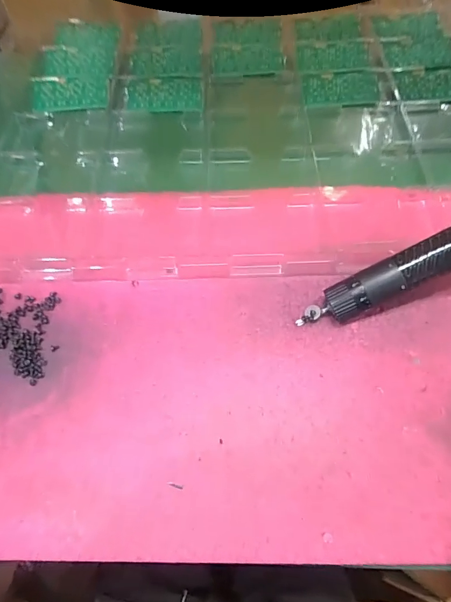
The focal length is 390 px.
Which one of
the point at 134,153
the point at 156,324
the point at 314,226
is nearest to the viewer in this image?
the point at 156,324

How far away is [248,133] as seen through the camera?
0.46 metres

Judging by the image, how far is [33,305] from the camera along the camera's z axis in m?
0.36

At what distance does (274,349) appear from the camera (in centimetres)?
34.1

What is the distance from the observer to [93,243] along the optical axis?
0.39 m

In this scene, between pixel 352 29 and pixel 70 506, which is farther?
pixel 352 29

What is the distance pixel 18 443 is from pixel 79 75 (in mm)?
448

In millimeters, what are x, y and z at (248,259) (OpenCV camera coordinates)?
(22, -40, 381)

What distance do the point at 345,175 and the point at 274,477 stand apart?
0.32 meters

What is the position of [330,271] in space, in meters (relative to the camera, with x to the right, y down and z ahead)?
(0.101, -0.028, 0.374)

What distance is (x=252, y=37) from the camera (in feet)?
1.80

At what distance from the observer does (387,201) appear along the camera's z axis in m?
0.42

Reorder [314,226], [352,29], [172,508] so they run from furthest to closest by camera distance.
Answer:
1. [352,29]
2. [314,226]
3. [172,508]

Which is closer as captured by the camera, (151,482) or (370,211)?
(151,482)

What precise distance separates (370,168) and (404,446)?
295 mm

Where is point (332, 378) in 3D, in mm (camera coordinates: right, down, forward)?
(89, 65, 327)

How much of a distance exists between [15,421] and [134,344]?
0.364 feet

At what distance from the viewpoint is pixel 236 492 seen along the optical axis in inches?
11.49

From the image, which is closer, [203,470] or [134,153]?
[203,470]

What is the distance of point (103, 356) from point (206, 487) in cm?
13.7

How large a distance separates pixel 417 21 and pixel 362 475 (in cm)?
61.5

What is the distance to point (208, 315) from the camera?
13.97 inches

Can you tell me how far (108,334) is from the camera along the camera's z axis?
349 millimetres
